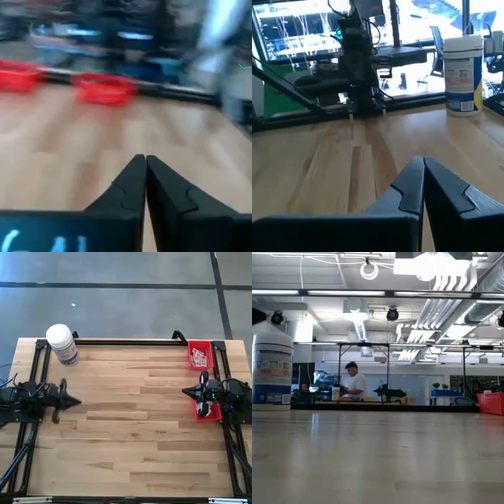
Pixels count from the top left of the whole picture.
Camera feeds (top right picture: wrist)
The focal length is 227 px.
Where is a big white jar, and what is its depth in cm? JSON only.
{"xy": [463, 73], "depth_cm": 59.4}
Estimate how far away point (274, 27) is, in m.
2.631
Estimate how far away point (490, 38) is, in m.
2.405
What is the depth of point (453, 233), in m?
0.062
